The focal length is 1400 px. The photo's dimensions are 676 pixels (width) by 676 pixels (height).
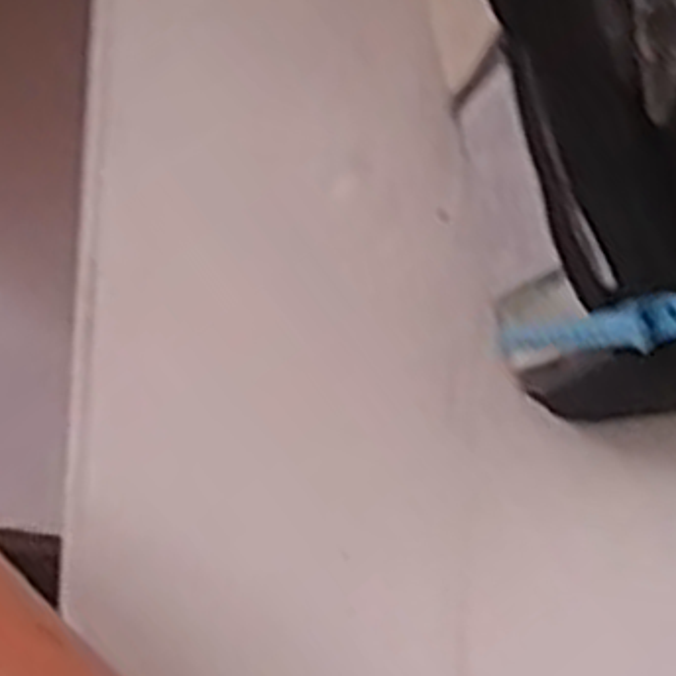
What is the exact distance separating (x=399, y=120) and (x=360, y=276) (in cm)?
5.1

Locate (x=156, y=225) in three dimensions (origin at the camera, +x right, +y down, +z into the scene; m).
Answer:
(-0.055, -0.035, 0.434)

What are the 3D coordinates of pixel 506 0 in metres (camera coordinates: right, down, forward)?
(0.046, -0.094, 0.381)

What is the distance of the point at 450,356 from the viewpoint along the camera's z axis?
1.372 feet

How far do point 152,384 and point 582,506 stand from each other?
0.130 m

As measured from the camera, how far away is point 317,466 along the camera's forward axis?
41.5 cm

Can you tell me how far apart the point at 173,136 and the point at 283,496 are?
4.64 inches

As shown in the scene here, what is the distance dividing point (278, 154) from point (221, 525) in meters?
0.115

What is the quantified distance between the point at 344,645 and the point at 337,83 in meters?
0.172

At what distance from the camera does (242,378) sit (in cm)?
42.4

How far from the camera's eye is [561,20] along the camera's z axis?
1.251ft

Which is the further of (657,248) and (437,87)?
(437,87)

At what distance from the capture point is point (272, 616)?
1.326ft

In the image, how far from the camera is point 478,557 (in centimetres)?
40.0

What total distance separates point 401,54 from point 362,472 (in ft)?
0.436

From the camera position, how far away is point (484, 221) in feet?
1.391

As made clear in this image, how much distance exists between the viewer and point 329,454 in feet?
1.365

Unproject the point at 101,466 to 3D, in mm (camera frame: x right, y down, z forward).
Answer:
(-67, 36, 415)

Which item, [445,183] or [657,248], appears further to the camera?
[445,183]

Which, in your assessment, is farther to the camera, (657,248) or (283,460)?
(283,460)

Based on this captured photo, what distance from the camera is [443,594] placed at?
39.9 centimetres
